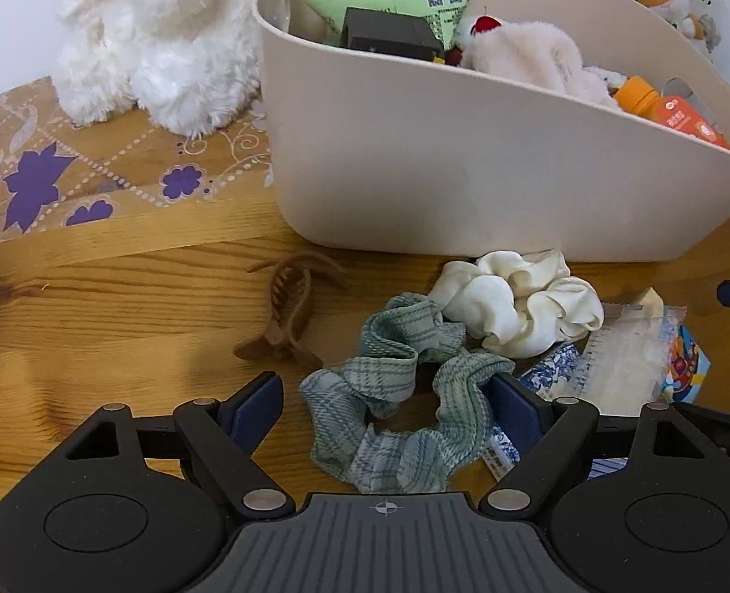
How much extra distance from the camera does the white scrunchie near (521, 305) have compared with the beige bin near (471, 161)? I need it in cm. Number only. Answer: 3.3
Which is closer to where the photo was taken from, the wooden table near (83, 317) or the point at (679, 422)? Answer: point at (679, 422)
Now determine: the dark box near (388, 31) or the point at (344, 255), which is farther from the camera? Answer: point at (344, 255)
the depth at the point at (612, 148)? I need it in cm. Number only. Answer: 12.4
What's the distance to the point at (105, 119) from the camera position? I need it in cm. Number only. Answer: 22.9
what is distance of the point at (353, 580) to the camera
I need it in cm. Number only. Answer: 4.5
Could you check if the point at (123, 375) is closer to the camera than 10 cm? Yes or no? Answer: no
